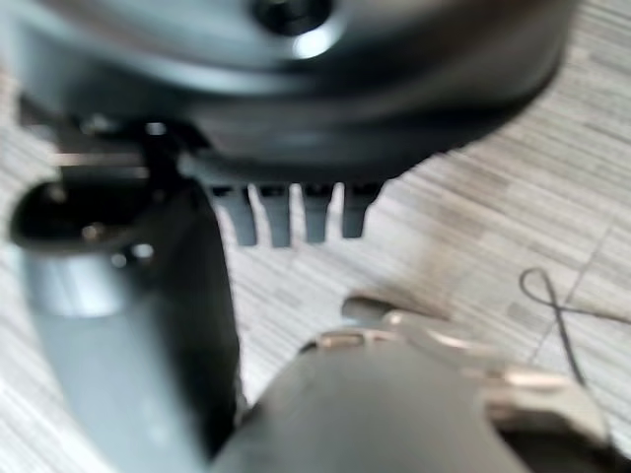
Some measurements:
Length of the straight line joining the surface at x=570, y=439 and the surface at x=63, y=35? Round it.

18 centimeters

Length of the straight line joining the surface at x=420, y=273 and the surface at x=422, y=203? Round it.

14 centimeters

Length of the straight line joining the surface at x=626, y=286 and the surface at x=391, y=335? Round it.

61 centimeters

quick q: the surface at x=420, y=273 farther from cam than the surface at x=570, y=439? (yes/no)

yes

